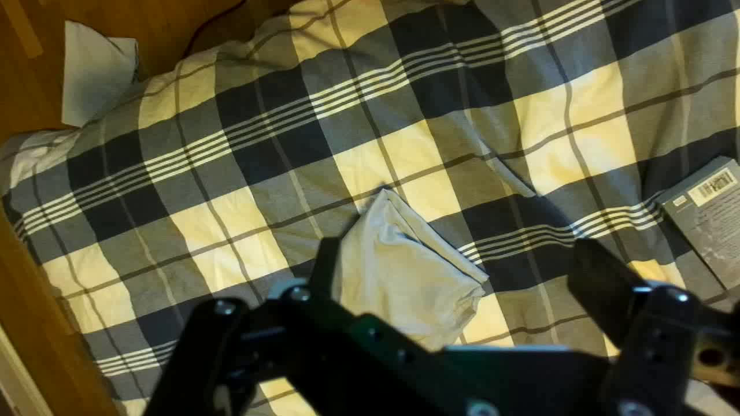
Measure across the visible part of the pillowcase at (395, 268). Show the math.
Physical span ~ 25.7 cm
Opposite edges: (347, 233), (468, 323)
Apparent span = sqrt((468 - 347)**2 + (323 - 233)**2) = 151 px
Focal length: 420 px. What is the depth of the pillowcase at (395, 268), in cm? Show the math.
Depth = focal length * physical span / apparent span = 420 * 25.7 / 151 = 71.5 cm
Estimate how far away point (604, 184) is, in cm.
63.6
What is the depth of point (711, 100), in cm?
58.6
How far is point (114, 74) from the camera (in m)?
1.29
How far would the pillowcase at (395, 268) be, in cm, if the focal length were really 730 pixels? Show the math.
Depth = focal length * physical span / apparent span = 730 * 25.7 / 151 = 124.2 cm
